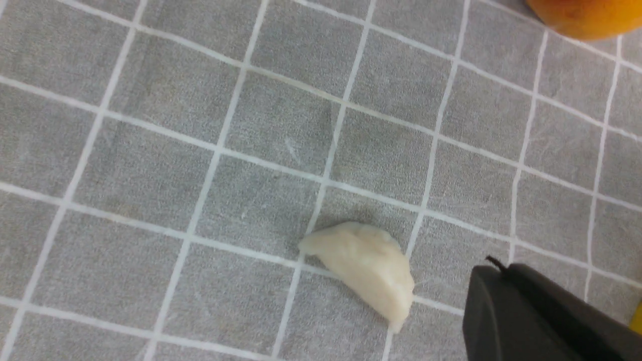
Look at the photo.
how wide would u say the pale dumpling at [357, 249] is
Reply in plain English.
Around 0.029 meters across.
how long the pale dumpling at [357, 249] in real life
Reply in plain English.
around 0.049 meters
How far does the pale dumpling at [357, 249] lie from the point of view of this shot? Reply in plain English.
Around 0.197 meters.
